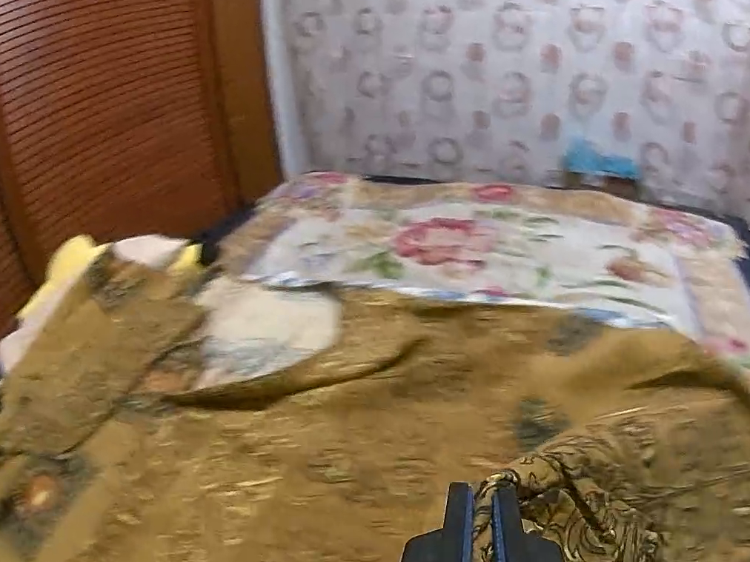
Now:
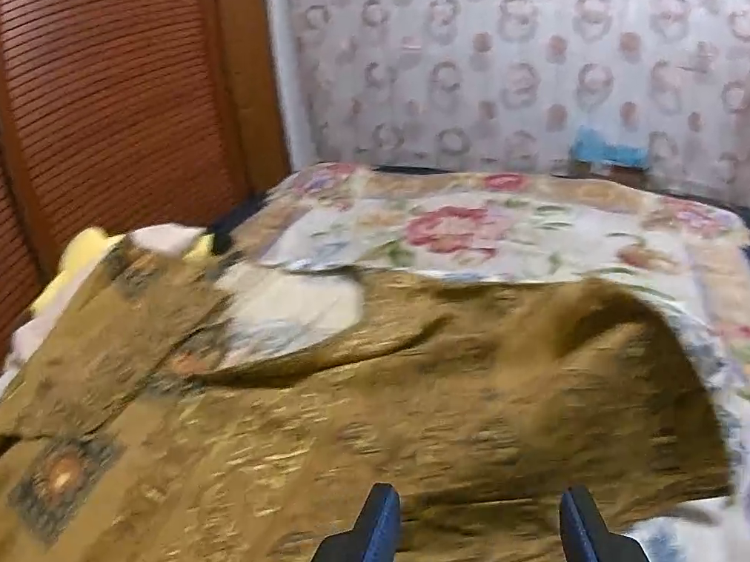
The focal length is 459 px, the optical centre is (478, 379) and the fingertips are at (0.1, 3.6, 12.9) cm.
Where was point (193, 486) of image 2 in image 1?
[165, 510]
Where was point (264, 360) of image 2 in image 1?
[237, 382]
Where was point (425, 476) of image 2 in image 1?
[398, 508]
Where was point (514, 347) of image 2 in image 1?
[494, 370]
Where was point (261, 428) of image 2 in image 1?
[233, 452]
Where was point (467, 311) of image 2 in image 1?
[446, 331]
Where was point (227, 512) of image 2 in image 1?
[199, 539]
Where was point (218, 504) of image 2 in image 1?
[190, 530]
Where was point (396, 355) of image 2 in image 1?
[371, 378]
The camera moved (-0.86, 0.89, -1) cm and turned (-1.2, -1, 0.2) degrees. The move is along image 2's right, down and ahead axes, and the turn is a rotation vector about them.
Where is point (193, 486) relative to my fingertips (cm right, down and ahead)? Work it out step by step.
Match in image 1: (165, 510)
Lens distortion: too large to triangulate
Depth by eye ~ 21.6 cm
Right of the camera ~ -16.0 cm
Down from the camera ~ 6.0 cm
From the fingertips = (right, down, depth) - fingertips = (-16.0, 6.0, 21.6) - (0.1, 3.6, 12.9) = (-16.1, 2.4, 8.7) cm
Would the fingertips close on that exact spot? no
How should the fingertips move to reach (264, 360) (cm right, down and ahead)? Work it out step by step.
Match in image 1: (237, 382)
Lens distortion: too large to triangulate
Depth by eye ~ 26.9 cm
Right of the camera ~ -13.6 cm
Down from the camera ~ -1.2 cm
From the fingertips = (right, down, depth) - fingertips = (-13.6, -1.2, 26.9) - (0.1, 3.6, 12.9) = (-13.7, -4.8, 14.0) cm
Would the fingertips close on that exact spot? no
